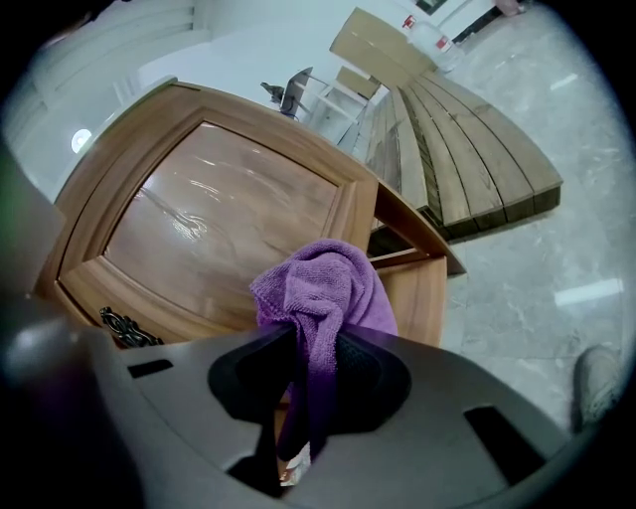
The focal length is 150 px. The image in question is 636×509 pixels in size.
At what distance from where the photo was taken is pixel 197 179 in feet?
0.348

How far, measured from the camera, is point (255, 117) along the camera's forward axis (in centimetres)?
13.3

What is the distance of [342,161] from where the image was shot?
0.546 feet

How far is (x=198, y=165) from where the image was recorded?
10.8 cm

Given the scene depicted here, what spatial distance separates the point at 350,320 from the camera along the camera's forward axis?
9.9 cm

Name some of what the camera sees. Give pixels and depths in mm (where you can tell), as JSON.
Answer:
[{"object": "purple cloth", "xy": [321, 287], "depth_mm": 94}, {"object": "wooden cabinet door", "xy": [223, 223], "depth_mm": 110}, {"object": "dark ornate metal handle", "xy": [125, 327]}]

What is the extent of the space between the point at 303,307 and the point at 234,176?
0.127 metres

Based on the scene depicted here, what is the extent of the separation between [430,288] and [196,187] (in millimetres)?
436

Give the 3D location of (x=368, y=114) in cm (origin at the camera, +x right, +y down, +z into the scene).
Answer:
(50.6, -125.8, 108.0)

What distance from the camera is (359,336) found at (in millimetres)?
71

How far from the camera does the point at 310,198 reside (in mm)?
147

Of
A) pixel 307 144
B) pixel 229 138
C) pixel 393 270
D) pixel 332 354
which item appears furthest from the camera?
pixel 393 270

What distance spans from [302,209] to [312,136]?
99 mm

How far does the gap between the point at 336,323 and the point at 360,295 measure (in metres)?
0.030

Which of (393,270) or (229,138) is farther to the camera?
(393,270)

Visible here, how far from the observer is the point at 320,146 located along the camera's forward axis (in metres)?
0.158

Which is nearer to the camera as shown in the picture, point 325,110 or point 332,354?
point 332,354

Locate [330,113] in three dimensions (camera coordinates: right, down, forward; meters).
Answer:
(0.209, -1.740, 1.537)
